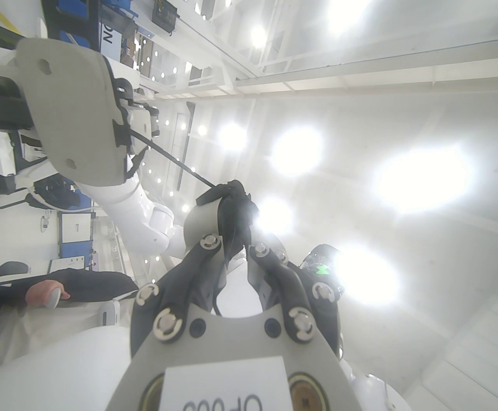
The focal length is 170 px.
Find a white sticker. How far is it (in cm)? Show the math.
Pixel: (255, 384)
Edges: (163, 383), (287, 383)
Size in the image = 287 − 163 = 124 px
Actual size ≈ 3.5 cm
Depth = focal length × actual size ÷ size in the image = 170 × 3.5 ÷ 124 = 4.8 cm
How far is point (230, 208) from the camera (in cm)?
10.9
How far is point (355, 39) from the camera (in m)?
3.54
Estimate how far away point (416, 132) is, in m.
3.40
